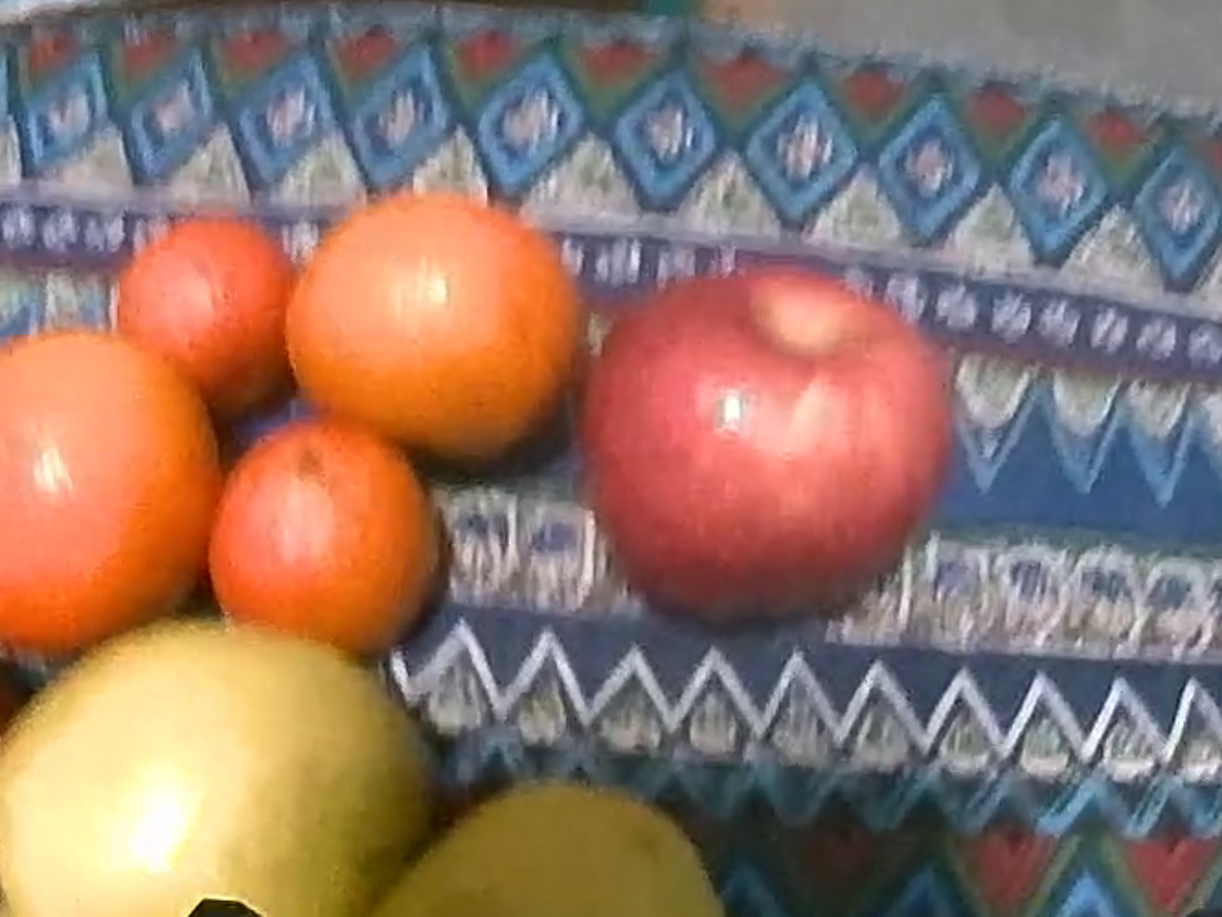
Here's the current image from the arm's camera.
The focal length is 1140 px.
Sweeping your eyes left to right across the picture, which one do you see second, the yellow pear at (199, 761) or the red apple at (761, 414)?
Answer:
the red apple
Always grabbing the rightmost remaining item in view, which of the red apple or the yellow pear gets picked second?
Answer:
the yellow pear
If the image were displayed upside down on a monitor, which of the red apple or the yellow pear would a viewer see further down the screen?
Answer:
the red apple
